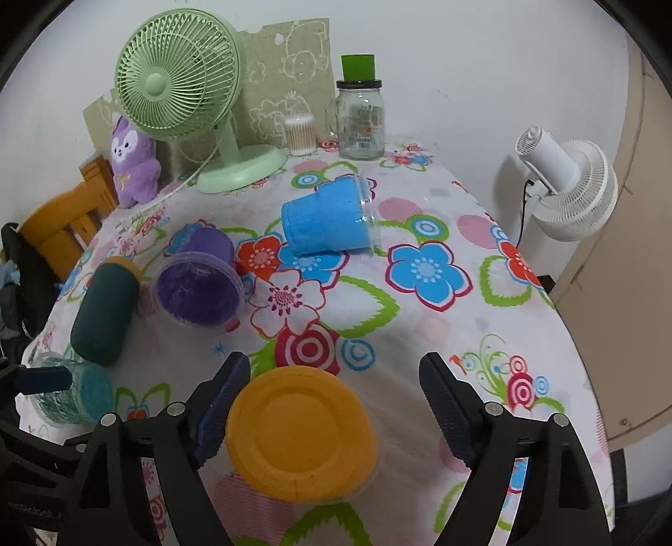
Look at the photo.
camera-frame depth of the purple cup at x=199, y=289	21 cm.
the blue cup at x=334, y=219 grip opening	8 cm.
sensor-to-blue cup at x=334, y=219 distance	21 cm.
